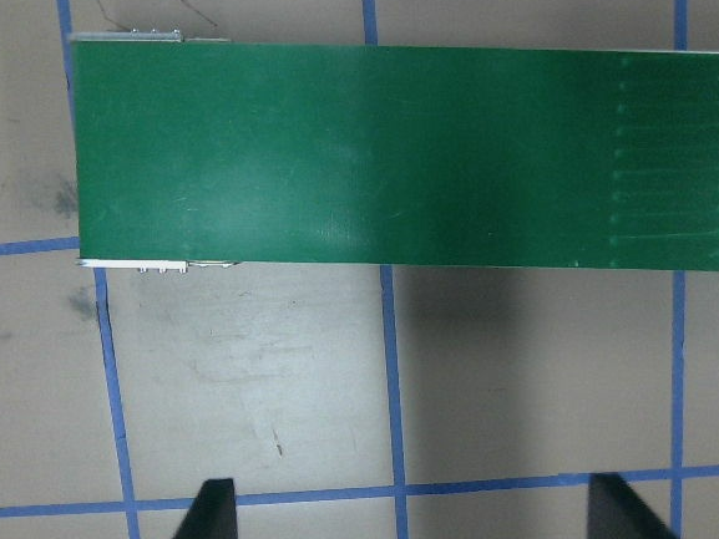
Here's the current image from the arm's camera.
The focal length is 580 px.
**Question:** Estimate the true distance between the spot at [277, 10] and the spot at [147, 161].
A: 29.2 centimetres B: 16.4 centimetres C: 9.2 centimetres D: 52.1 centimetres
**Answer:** B

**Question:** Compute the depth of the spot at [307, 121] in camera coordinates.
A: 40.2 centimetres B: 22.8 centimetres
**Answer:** A

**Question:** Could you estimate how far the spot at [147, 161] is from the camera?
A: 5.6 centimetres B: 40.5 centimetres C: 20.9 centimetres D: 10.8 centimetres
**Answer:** B

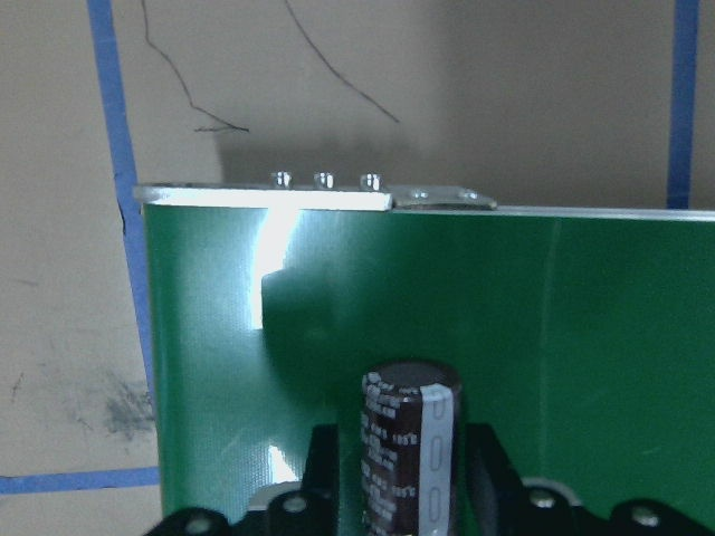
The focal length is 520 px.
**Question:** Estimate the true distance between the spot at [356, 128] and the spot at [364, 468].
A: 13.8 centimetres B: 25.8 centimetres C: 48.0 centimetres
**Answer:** A

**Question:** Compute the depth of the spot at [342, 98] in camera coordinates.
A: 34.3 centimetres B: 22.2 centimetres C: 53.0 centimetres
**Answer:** B

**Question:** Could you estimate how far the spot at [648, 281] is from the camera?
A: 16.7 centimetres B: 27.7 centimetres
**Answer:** A

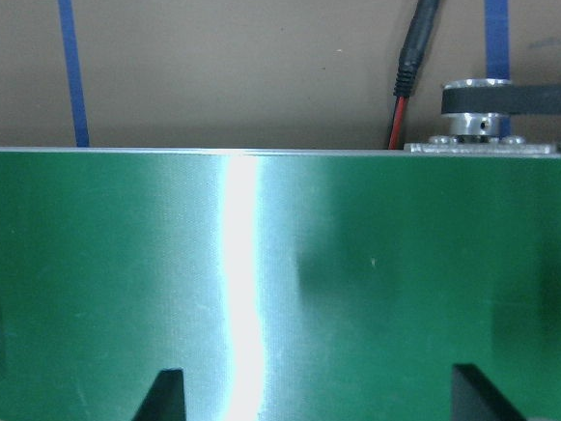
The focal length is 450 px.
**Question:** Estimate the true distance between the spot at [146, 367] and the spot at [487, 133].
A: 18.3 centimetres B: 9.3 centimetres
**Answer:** A

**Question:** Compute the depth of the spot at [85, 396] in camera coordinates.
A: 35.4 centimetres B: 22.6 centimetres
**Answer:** B

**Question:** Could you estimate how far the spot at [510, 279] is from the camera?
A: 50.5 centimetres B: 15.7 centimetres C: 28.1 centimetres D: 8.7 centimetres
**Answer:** B

